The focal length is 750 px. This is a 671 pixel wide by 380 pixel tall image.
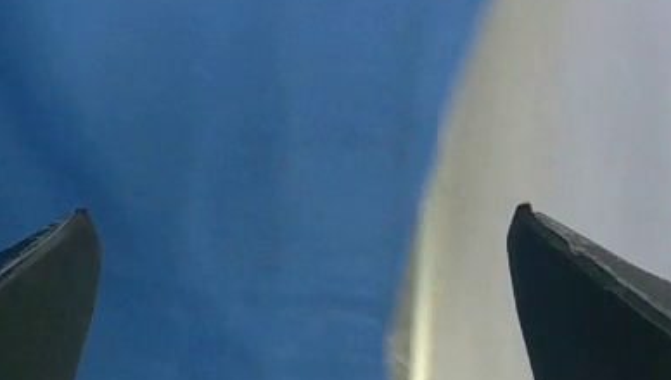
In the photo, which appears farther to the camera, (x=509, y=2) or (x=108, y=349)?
(x=509, y=2)

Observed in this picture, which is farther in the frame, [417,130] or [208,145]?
[417,130]

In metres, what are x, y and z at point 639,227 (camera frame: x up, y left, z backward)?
(-0.013, -0.107, -0.268)

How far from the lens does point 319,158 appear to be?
0.932 ft

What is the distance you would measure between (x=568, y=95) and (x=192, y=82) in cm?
14.7

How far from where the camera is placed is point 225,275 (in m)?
0.26

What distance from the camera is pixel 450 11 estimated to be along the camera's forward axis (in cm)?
31.9

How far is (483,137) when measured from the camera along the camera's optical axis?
32.2cm

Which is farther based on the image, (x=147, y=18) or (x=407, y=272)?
(x=407, y=272)

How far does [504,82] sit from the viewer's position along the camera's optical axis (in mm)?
321

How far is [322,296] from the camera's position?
0.930 feet

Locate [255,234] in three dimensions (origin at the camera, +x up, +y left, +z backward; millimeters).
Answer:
(-16, 29, -270)

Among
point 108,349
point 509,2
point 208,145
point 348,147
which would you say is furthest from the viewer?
point 509,2

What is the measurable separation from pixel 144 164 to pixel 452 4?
151mm

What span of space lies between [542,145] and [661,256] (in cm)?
6.8

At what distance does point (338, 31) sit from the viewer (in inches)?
11.39

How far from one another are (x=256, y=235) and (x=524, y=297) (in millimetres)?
143

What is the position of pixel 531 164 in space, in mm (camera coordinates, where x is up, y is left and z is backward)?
(11, -80, -308)

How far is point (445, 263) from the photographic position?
1.021ft

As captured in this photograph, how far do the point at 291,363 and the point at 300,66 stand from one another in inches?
4.32

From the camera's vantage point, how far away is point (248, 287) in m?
0.27

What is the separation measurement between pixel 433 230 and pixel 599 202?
65 mm

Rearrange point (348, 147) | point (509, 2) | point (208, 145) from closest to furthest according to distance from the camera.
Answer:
1. point (208, 145)
2. point (348, 147)
3. point (509, 2)
